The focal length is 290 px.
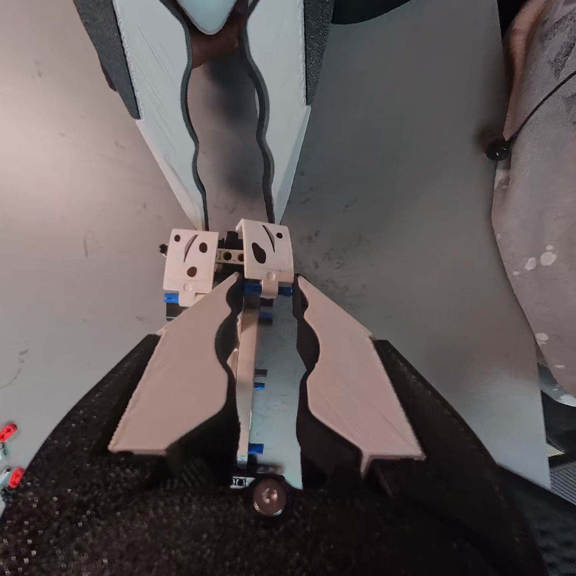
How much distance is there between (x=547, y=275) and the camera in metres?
0.211

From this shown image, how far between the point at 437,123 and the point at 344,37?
88 mm

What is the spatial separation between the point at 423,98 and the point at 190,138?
6.95 inches

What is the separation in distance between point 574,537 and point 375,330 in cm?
22.7

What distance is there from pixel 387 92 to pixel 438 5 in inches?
2.46

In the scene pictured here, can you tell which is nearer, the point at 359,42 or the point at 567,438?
the point at 359,42

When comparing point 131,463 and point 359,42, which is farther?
point 359,42

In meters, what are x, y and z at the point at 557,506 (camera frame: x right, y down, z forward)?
(0.213, 0.176, 0.235)

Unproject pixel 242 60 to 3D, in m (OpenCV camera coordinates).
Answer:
(-0.021, -0.101, 0.139)

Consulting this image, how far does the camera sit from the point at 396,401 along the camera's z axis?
7.4cm

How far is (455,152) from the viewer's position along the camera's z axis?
22.9 cm

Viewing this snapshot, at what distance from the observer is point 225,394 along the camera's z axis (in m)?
0.073

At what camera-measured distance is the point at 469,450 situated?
0.209ft

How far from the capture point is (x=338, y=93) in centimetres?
22.1

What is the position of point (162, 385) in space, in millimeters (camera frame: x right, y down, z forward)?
(-34, 26, 74)

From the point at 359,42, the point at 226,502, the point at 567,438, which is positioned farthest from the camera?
the point at 567,438

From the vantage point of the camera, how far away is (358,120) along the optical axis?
223 millimetres

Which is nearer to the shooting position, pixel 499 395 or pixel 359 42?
pixel 359 42

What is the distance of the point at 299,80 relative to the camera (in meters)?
0.139

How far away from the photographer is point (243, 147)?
8.59 inches

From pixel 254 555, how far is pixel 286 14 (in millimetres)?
172

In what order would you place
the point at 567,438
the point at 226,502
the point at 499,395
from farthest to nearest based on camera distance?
the point at 567,438
the point at 499,395
the point at 226,502

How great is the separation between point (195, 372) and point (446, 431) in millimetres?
64
